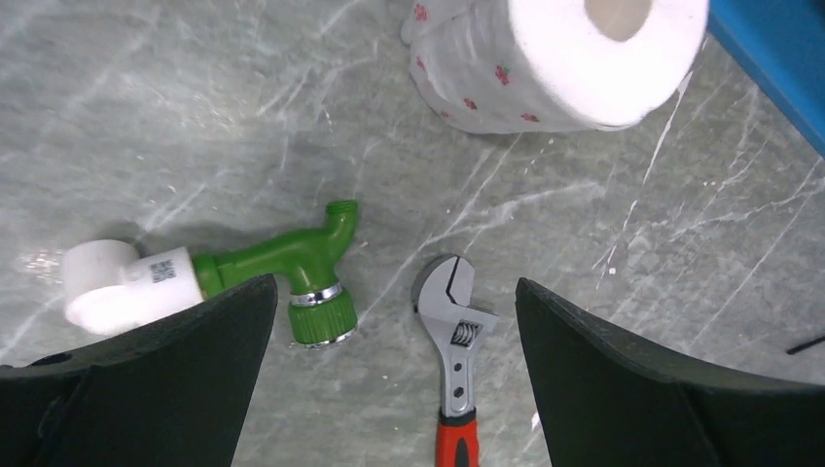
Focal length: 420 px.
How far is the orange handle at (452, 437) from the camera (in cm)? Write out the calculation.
True size ~ 3.1 cm
Edge pixels: (437, 437), (477, 437)
Apparent size = 477 - 437 = 40 px
Depth = focal length * true size / apparent size = 420 * 3.1 / 40 = 32.5 cm
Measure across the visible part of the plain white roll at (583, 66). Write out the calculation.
True size ~ 14.4 cm
Edge pixels: (410, 66), (690, 66)
Apparent size = 690 - 410 = 280 px
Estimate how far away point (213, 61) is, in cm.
22.7
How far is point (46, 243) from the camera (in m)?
0.217
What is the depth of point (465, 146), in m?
0.287
